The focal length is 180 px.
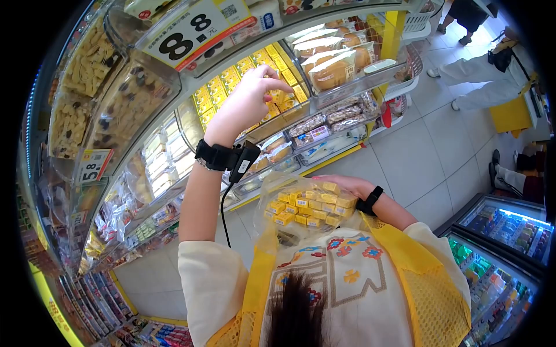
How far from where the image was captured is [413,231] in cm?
29.6

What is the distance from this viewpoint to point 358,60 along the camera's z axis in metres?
0.307

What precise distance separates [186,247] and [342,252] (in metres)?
0.253

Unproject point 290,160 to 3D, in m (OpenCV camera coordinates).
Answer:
(0.011, -0.091, 0.754)

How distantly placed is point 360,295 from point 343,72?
0.337 meters

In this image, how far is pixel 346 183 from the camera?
401 millimetres

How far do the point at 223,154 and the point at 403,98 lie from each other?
100.0 cm

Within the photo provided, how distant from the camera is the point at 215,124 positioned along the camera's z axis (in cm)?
22.5

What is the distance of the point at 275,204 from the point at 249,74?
0.254 meters

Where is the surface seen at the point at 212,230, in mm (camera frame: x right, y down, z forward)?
(-126, 82, 274)

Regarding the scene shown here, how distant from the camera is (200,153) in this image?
0.227 meters

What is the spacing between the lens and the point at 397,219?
13.44 inches

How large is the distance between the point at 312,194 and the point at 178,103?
29.8cm

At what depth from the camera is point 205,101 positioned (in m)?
0.353

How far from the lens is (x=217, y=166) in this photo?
0.242 m

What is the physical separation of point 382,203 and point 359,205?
3.16 inches

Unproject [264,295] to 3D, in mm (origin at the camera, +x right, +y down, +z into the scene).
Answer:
(-32, 158, 209)

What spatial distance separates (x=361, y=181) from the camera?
397 mm
